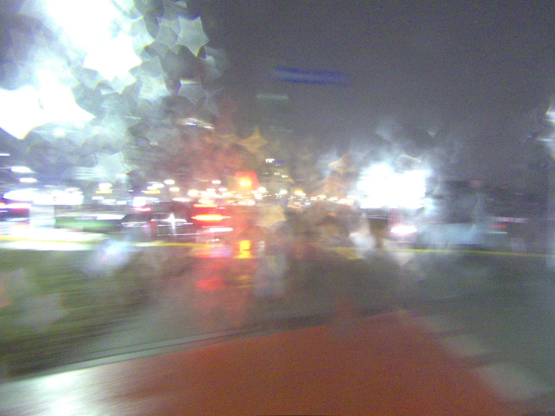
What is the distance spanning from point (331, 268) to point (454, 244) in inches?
252

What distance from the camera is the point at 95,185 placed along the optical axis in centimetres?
3512

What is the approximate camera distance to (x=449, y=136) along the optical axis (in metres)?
18.3

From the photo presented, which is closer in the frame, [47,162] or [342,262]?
[342,262]

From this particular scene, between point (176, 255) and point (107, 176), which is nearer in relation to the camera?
point (176, 255)

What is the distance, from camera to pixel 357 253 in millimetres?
9415

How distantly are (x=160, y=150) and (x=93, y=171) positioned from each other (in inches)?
777

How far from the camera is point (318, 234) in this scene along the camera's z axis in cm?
1510

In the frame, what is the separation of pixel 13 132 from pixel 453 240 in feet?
50.2

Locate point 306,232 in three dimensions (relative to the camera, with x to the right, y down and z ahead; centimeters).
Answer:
(140, 112, 1626)

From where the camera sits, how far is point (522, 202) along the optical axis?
38192 mm

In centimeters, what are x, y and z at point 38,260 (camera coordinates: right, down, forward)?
(-473, 101, 708)

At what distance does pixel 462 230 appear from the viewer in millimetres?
12240

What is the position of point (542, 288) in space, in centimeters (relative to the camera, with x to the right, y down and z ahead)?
(479, 140, 587)

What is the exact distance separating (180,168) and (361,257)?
122ft

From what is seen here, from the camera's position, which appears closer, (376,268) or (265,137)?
(265,137)

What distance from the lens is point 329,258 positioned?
8.54 metres

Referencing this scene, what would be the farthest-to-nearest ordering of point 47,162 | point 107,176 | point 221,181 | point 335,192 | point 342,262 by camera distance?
1. point 221,181
2. point 107,176
3. point 335,192
4. point 47,162
5. point 342,262

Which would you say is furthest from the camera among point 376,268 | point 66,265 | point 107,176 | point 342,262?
point 107,176

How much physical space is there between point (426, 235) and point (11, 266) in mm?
11891

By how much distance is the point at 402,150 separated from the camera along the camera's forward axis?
33.1ft

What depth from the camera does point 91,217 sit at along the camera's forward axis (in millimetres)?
19829

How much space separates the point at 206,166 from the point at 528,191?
4429cm
